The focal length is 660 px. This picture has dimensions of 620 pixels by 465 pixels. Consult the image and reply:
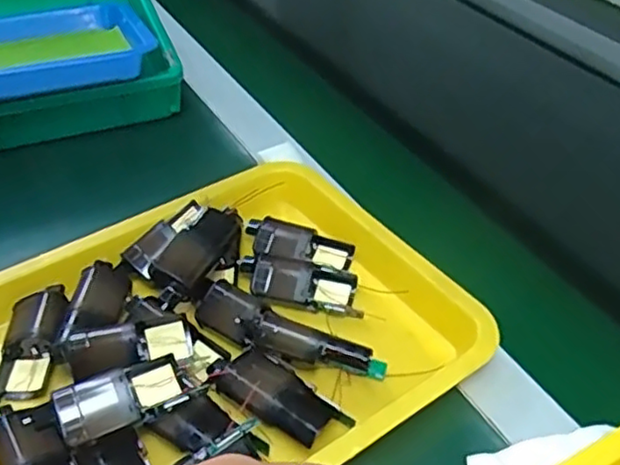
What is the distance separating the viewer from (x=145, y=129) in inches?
27.59

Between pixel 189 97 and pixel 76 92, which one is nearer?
pixel 76 92

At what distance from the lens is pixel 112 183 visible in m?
0.72

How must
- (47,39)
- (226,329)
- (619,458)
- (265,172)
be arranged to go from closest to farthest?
(619,458)
(226,329)
(265,172)
(47,39)

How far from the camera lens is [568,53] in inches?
51.97

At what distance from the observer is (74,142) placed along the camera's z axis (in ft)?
2.23

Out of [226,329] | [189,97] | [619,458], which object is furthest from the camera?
[189,97]

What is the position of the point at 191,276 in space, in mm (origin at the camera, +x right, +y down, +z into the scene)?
(-87, 33, 481)

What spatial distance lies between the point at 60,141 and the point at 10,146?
0.158 feet

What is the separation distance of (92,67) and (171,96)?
9.3 centimetres

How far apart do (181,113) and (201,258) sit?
0.851 ft

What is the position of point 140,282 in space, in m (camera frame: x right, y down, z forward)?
(-0.132, 0.039, 0.508)

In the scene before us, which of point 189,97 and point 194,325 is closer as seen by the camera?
point 194,325

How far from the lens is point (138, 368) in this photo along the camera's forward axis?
0.41 metres

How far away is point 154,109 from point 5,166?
163 millimetres

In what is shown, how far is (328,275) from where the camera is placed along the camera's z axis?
508 millimetres

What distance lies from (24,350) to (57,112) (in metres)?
0.28

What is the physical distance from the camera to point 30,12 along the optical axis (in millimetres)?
794

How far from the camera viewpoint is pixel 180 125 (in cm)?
70.7

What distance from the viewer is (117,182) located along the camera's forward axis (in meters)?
0.72

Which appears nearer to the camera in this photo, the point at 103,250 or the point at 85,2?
the point at 103,250

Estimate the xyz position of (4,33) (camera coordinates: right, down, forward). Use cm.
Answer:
(-37.9, -24.7, 80.6)

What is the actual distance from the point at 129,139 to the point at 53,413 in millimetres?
383
